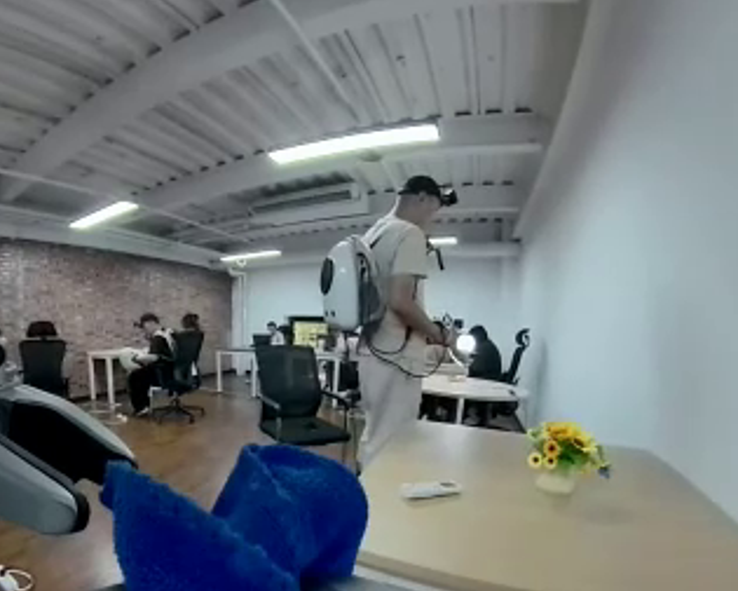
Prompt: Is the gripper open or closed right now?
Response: Can't tell; its jaws aren't clearly visible

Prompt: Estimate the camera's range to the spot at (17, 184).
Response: 8.3 feet

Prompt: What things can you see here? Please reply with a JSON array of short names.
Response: ["person standing with a white backpack", "people seated at desks", "office chairs", "tables", "blue fuzzy cloth", "white remote-like object", "yellow flowers in a pot", "grey and black robot part", "ceiling lights", "brick wall"]

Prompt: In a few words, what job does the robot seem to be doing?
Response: Apparently handling a blue cloth

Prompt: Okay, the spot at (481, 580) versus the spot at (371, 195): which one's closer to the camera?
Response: the spot at (481, 580)

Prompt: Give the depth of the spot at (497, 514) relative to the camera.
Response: 2.1 feet

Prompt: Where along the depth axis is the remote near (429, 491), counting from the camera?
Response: 2.3 feet

